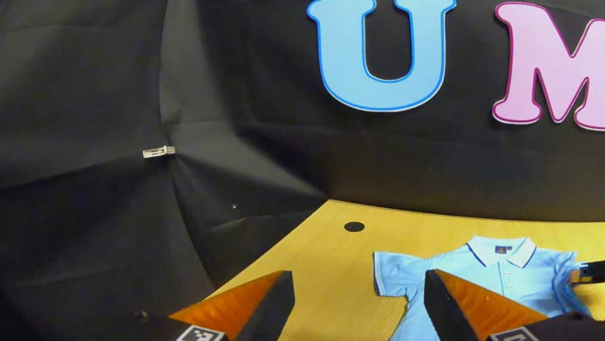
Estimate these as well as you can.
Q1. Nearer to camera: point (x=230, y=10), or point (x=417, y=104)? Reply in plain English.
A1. It looks like point (x=417, y=104) is nearer.

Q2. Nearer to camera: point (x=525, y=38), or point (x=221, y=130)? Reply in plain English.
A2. It looks like point (x=525, y=38) is nearer.

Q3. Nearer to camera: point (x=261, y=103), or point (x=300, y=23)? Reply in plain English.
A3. It looks like point (x=300, y=23) is nearer.

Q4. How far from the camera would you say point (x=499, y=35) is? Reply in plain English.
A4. Its depth is about 392 mm.

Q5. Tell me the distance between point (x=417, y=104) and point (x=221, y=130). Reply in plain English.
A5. They're about 545 mm apart.

